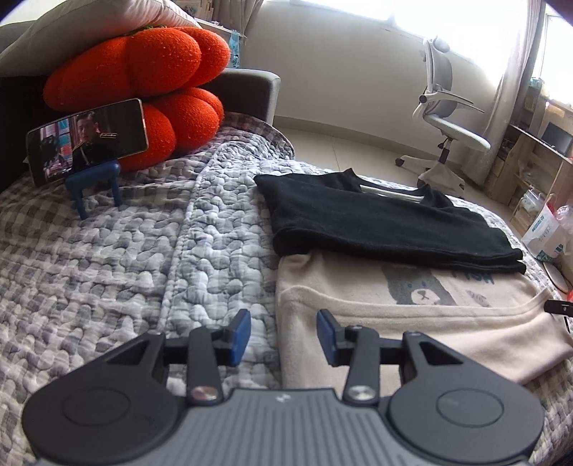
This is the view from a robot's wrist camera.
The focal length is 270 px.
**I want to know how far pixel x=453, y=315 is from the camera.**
18.6 centimeters

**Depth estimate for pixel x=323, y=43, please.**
152.6 centimeters

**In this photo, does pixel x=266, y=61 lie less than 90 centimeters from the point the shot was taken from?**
No

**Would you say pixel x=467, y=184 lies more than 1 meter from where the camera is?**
Yes

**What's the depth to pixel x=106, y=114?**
24.7 centimeters

